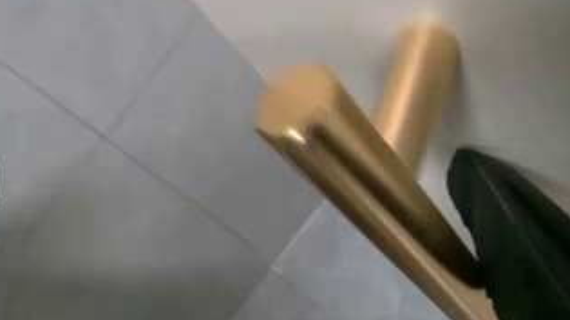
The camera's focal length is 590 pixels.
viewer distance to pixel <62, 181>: 62.6 cm
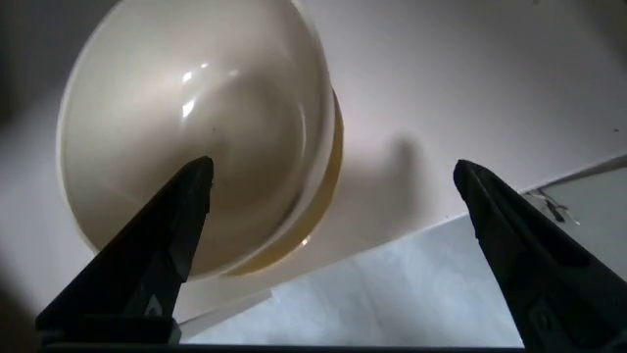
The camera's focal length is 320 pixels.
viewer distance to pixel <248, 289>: 21.6 cm
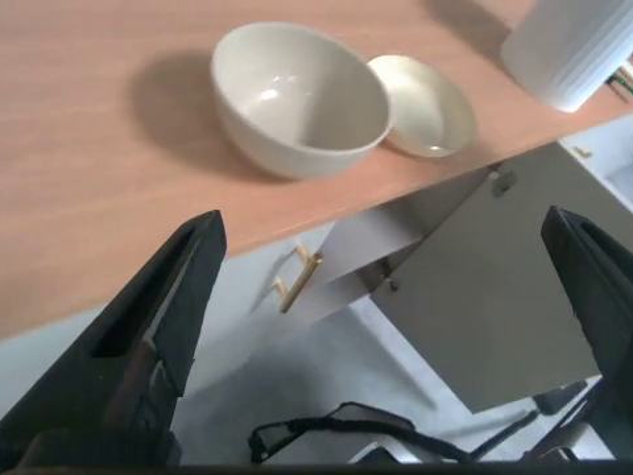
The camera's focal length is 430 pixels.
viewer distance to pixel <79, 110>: 33.2 cm
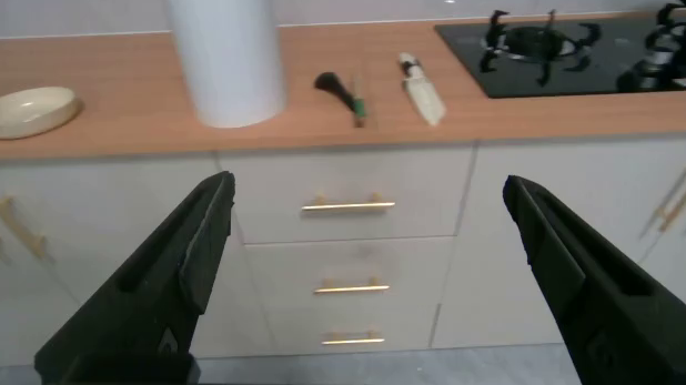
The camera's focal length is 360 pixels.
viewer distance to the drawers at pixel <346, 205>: 59.6 cm
